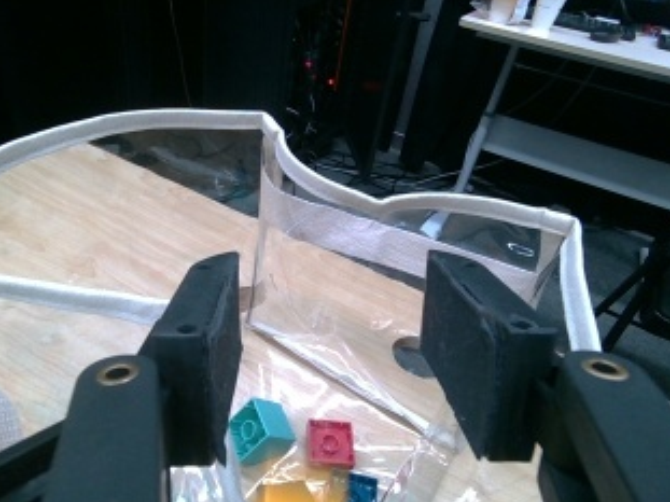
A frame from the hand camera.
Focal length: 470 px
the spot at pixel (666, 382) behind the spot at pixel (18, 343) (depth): 0.989 m
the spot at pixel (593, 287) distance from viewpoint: 1.646 m
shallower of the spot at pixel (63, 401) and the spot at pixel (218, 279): The spot at pixel (218, 279)
